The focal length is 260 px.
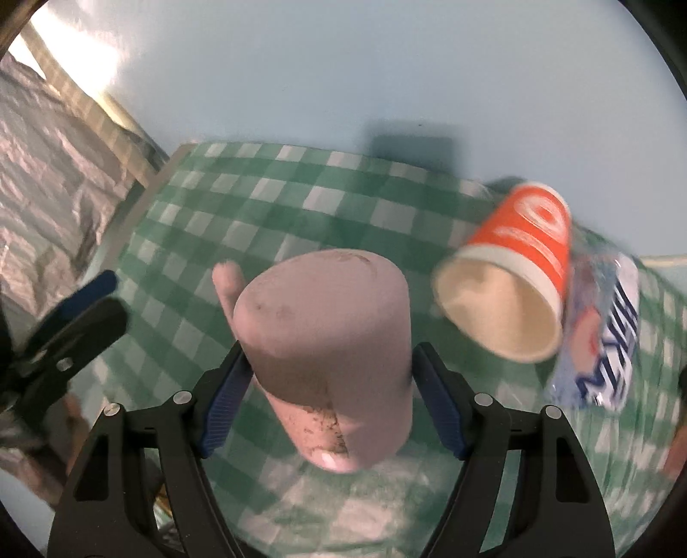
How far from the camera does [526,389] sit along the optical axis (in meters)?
0.145

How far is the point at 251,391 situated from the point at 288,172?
22.4 cm

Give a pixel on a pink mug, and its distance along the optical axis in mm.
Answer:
(335, 356), 81 mm

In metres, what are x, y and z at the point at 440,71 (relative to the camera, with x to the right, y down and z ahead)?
(0.079, -0.153, 0.140)

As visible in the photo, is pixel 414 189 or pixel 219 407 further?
pixel 414 189

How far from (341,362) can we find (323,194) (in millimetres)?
201

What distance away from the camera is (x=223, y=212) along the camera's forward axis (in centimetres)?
27.4

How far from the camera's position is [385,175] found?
24.4 centimetres

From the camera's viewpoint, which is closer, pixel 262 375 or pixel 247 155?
pixel 262 375

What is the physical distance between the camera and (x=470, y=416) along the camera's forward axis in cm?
6.5

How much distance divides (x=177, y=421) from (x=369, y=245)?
0.618 feet

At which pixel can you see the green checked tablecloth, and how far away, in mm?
(258, 206), 264 mm

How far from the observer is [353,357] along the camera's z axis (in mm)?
83

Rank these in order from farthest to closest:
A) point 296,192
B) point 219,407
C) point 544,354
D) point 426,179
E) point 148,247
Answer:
point 148,247
point 296,192
point 426,179
point 544,354
point 219,407

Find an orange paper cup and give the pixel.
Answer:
(511, 275)

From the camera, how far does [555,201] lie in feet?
0.430

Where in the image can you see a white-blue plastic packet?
(601, 339)

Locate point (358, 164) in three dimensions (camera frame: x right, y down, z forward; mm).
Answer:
(25, -118, 256)

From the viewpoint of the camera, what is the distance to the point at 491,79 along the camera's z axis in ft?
0.406

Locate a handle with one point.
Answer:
(228,283)

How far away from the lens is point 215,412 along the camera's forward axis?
0.228 ft

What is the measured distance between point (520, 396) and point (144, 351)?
0.355 metres
